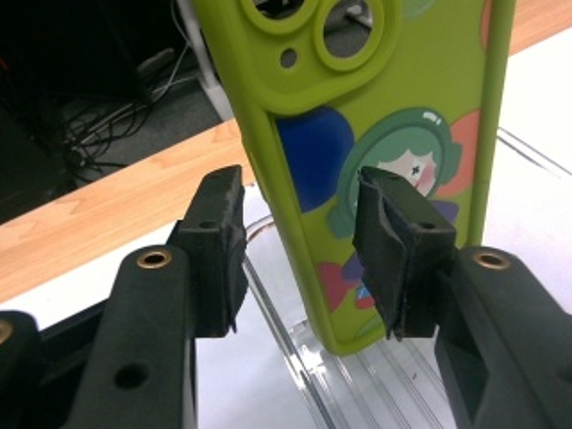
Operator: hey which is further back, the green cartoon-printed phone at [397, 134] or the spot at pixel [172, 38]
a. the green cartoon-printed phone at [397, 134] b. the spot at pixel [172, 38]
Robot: b. the spot at pixel [172, 38]
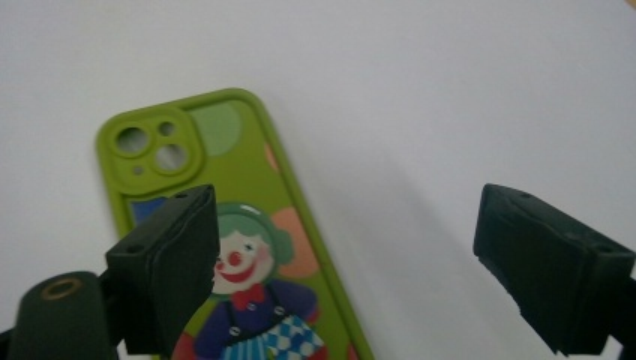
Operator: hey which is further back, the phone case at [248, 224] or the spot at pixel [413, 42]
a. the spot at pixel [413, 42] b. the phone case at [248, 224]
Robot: a. the spot at pixel [413, 42]
